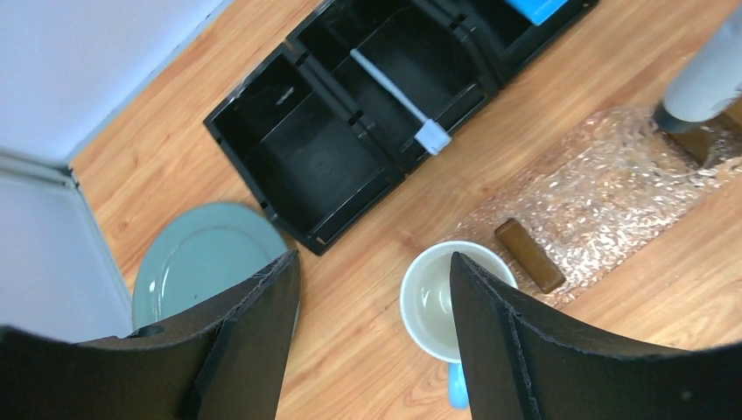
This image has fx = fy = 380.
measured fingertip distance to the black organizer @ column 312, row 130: 32.2 centimeters
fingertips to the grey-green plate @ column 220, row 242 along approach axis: 17.1 centimeters
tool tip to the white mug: 15.5 centimeters
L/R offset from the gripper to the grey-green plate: 18.5 centimeters to the left
